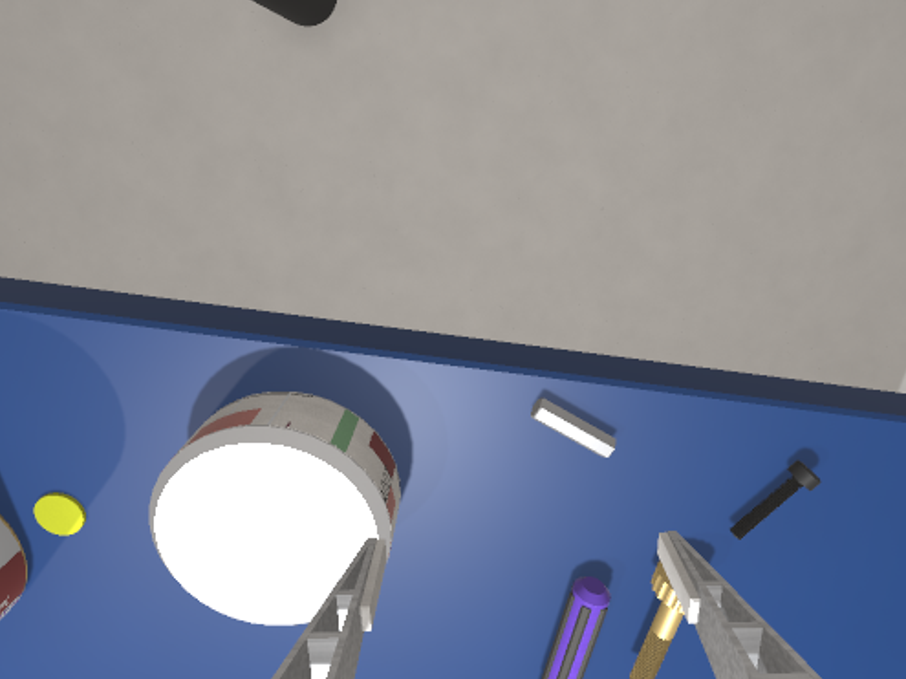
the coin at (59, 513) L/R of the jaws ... left
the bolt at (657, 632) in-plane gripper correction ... right: 64 millimetres and down: 95 millimetres
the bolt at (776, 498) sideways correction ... right: 108 millimetres
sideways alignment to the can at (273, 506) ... left: 81 millimetres
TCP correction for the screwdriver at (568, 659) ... right: 27 millimetres and down: 108 millimetres
